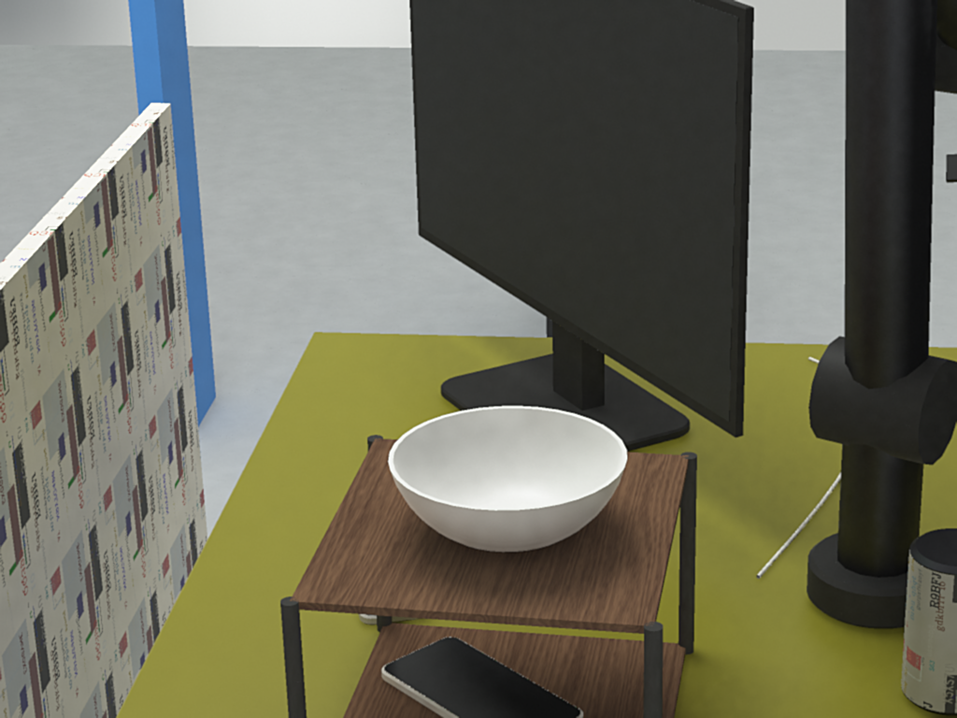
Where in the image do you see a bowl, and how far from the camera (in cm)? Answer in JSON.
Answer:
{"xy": [507, 475], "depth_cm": 150.1}

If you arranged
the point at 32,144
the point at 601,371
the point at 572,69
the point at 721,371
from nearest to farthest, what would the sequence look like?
1. the point at 721,371
2. the point at 572,69
3. the point at 601,371
4. the point at 32,144

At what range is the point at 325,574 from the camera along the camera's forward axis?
140.2cm

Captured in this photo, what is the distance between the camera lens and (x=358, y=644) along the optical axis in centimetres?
163.9

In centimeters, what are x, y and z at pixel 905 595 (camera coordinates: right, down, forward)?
(32.8, 18.2, 162.6)

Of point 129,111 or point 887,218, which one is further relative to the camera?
point 129,111

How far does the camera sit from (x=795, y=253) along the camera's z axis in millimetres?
4423

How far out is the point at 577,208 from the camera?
1.91 m

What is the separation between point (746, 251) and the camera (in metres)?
1.69

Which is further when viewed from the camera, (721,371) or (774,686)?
(721,371)

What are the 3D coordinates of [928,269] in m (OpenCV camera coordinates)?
(0.330, -0.066, 1.552)

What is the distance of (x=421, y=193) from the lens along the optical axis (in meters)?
2.20

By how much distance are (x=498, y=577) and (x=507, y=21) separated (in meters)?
0.72

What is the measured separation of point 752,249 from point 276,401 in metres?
1.19

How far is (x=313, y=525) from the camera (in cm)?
182.4

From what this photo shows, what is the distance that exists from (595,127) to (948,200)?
3014 mm

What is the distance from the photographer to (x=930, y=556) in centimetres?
149.3

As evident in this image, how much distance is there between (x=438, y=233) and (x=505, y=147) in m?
0.20
